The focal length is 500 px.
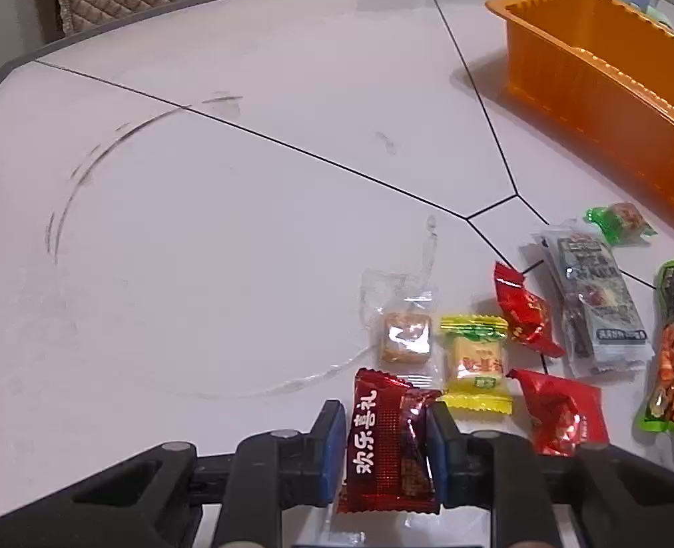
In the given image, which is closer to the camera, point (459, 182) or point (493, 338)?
point (493, 338)

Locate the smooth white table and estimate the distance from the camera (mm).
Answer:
(201, 243), 250 mm

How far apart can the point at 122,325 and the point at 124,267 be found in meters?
0.034

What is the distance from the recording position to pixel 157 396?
0.661ft

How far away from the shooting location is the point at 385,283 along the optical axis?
0.243 metres

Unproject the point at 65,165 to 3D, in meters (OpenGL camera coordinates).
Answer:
(-0.175, 0.070, -0.280)

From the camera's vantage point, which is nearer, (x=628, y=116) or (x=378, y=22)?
(x=628, y=116)

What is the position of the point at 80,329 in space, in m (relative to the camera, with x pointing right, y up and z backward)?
(-0.125, -0.025, -0.217)

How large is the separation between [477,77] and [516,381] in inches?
10.29

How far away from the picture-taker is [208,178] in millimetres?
278

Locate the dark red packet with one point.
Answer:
[389, 448]

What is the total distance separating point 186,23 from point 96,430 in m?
0.354

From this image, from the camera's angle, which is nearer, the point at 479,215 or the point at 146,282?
the point at 146,282

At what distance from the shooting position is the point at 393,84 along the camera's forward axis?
13.72 inches

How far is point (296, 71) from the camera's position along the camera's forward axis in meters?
0.350

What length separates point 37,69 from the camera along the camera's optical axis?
1.144 feet

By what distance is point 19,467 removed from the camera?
0.574ft

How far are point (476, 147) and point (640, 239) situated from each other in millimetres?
125

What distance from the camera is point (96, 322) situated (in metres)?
0.220
